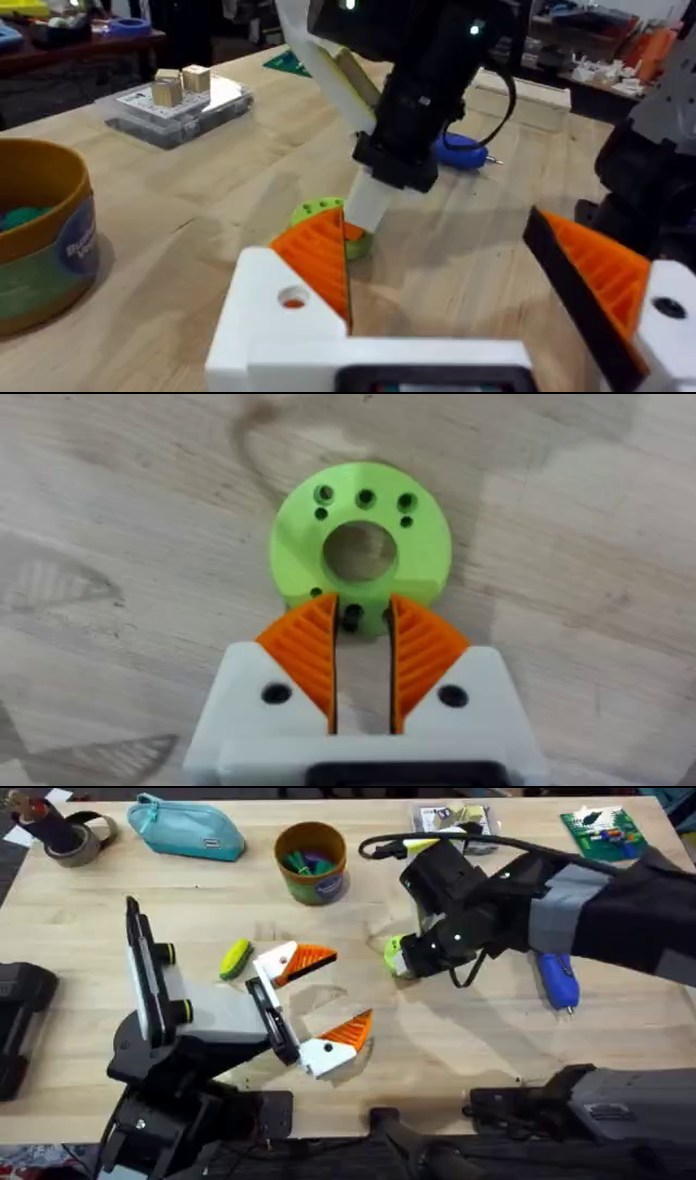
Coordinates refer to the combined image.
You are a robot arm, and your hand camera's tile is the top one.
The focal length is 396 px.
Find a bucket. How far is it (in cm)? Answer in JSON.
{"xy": [39, 244], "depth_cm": 26.6}
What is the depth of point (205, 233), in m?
0.401
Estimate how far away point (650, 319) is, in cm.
10.2
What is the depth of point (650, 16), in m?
1.899
